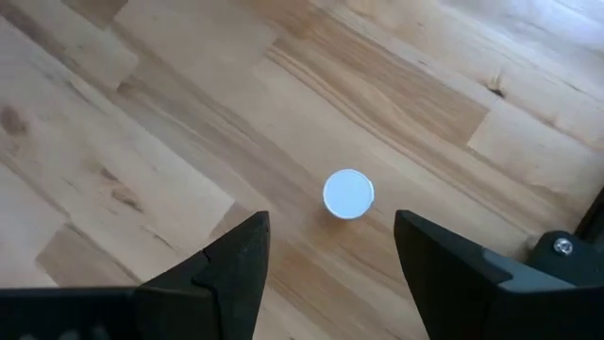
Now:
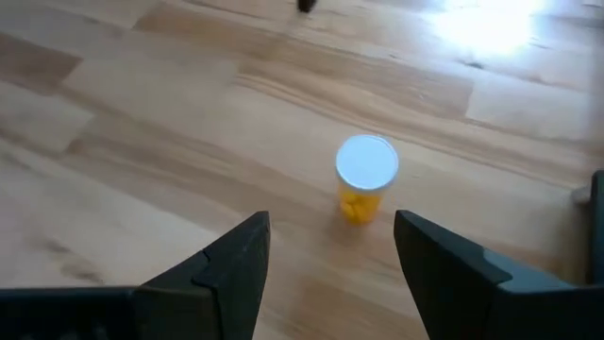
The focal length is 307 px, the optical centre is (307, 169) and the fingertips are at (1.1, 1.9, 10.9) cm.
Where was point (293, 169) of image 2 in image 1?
[302, 157]
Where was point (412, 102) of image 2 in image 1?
[423, 117]
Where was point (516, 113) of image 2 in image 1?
[515, 153]
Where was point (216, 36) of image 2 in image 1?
out of view
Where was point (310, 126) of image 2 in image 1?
[325, 119]
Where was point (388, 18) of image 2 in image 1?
[432, 15]
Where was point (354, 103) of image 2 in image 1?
[370, 105]
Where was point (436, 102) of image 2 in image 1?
[445, 122]
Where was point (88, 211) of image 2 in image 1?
[132, 150]
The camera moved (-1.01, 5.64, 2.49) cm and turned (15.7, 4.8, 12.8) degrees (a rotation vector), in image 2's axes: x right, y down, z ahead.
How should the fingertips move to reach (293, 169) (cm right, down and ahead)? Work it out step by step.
Match in image 1: (302, 157)
Lens distortion: small
Corrected for the turn = (302, 157) rotated by (-15.7, -4.8, -12.8) degrees = (283, 246)
Parallax in y = 246 - 169 = 77 px
Pixels from centre = 246 - 169 = 77 px
Depth = (focal length * move down - pixels from centre * move ahead) / parallax = (307 * 5.64 - 77 * 2.49) / 77 = (1731.48 - 191.73) / 77 = 1539.75 / 77 = 20.0 cm
Right of the camera = (x - centre x) * depth / focal length = (293 - 307) * 20.0 / 307 = -0.9 cm
Down from the camera = (y - centre y) * depth / focal length = (169 - 169) * 20.0 / 307 = 0.0 cm
From the fingertips = (right, down, depth) - fingertips = (-0.9, 0.0, 20.0) - (1.1, 1.9, 10.9) = (-2.0, -1.9, 9.1) cm
If I closed now, would that point be between the fingertips? no
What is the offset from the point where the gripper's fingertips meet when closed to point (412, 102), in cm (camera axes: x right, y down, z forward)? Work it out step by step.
Match in image 1: (423, 117)
Lens distortion: small
Corrected for the turn = (423, 117) rotated by (-15.7, -4.8, -12.8) degrees = (388, 181)
Parallax in y = 181 - 102 = 79 px
Pixels from centre = 181 - 169 = 12 px
Depth = (focal length * move down - pixels from centre * move ahead) / parallax = (307 * 5.64 - 12 * 2.49) / 79 = (1731.48 - 29.88) / 79 = 1701.6 / 79 = 21.5 cm
Right of the camera = (x - centre x) * depth / focal length = (412 - 307) * 21.5 / 307 = 7.4 cm
Down from the camera = (y - centre y) * depth / focal length = (102 - 169) * 21.5 / 307 = -4.7 cm
From the fingertips = (right, down, depth) - fingertips = (7.4, -4.7, 21.5) - (1.1, 1.9, 10.9) = (6.3, -6.6, 10.6) cm
If I closed now, would that point be between the fingertips? no
